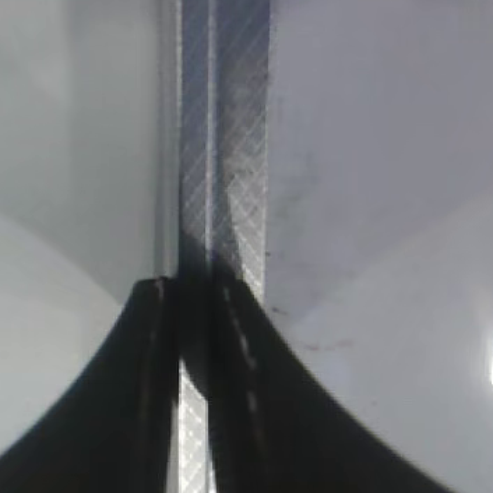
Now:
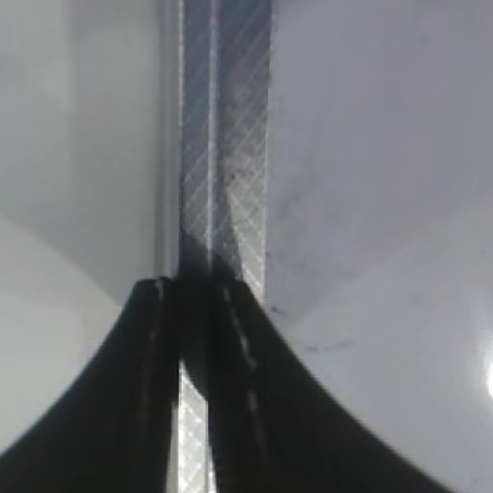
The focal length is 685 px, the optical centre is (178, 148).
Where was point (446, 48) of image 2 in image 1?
[448, 44]
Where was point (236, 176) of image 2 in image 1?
[235, 176]
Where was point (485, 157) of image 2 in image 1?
[488, 154]
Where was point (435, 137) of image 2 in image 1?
[437, 135]
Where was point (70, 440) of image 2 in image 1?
on the gripper
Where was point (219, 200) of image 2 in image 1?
[219, 200]
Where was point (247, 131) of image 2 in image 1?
[247, 132]
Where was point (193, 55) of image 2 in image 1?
[192, 52]
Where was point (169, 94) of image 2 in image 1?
[168, 92]
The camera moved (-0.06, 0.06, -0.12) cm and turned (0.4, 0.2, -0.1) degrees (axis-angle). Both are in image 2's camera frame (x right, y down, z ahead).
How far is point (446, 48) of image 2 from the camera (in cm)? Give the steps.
Same point in image 1: (448, 44)
Lens distortion: small
Without the rotation = (448, 44) rotated by (-0.4, -0.2, 0.1) degrees = (445, 49)
Disparity in x = 445 − 446 = -1 px, too small to triangulate
Depth ≈ 11.7 cm
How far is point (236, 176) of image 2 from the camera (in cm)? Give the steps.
Same point in image 1: (235, 176)
Lens distortion: small
Without the rotation = (235, 176) rotated by (-0.4, -0.2, 0.1) degrees = (233, 181)
Disparity in y = 181 − 176 = 5 px, too small to triangulate
Depth ≈ 11.4 cm
